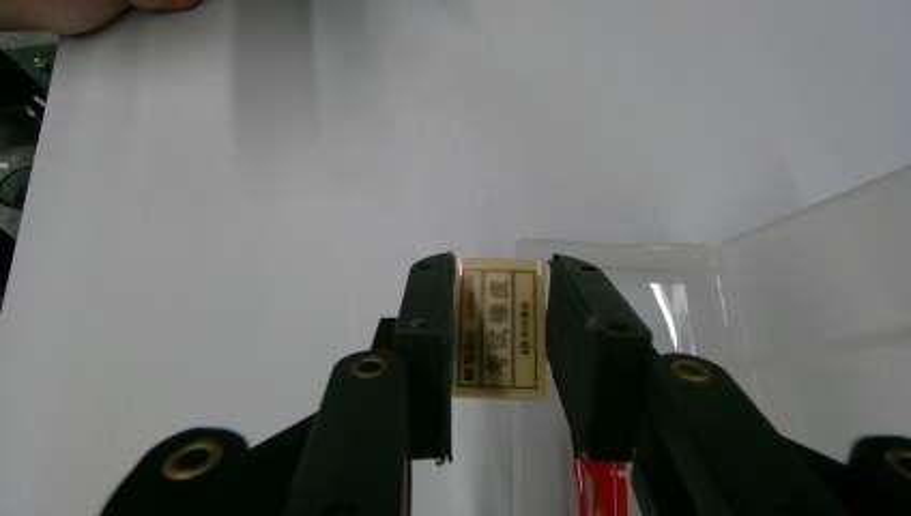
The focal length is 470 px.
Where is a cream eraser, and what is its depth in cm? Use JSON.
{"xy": [497, 327], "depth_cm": 9.6}
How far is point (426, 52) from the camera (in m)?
0.235
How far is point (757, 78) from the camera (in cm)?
22.6
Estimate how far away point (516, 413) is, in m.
0.165
